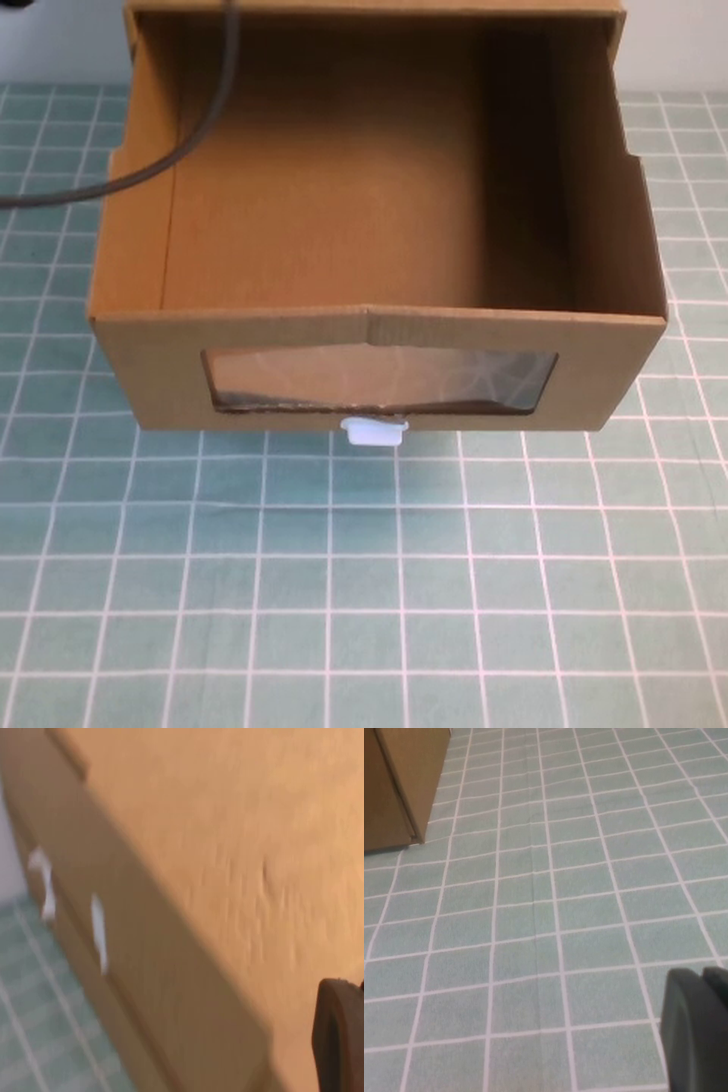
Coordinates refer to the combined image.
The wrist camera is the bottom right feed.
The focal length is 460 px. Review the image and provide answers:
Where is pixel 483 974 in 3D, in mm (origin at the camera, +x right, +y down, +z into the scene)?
(-43, 44, 310)

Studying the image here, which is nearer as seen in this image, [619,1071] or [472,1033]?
[619,1071]

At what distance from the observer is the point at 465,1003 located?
0.962ft

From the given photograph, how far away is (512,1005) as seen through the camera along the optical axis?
287mm

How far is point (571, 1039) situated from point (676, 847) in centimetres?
20.5

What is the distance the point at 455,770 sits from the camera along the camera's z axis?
58.3 centimetres

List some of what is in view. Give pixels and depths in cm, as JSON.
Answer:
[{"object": "bare teal grid counter", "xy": [587, 879], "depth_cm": 37.6}]

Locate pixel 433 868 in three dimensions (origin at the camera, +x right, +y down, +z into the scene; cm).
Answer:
(-10.3, -3.9, 41.8)

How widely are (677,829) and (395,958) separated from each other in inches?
10.34

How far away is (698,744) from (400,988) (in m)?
0.432

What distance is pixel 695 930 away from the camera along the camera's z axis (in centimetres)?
31.8

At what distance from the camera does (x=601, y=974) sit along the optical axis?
0.298m

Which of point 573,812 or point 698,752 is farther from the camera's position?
point 698,752

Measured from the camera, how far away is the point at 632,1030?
264mm

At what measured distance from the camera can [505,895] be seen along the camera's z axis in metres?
0.373

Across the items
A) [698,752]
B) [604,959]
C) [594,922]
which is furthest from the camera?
[698,752]

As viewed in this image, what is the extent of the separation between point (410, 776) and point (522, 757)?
0.626ft

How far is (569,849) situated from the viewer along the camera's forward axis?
41.3 cm
